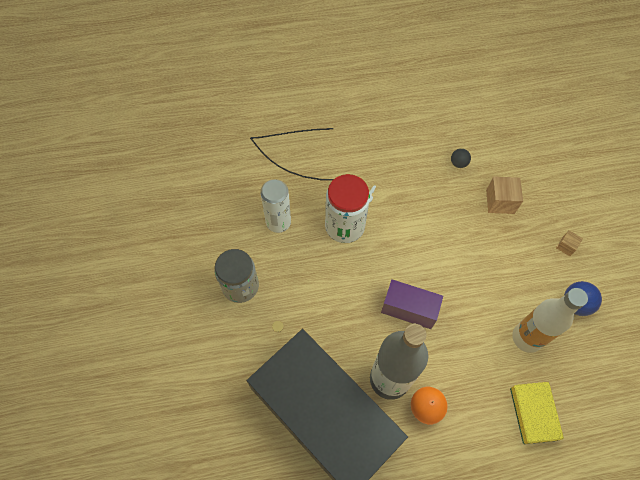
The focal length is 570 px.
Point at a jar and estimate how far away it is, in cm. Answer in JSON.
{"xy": [236, 275], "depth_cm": 102.9}
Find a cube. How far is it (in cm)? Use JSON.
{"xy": [504, 195], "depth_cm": 116.0}
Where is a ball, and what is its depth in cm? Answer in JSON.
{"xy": [460, 158], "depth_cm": 121.8}
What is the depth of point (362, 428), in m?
0.940
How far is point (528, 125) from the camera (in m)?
1.302
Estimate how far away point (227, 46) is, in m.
1.399
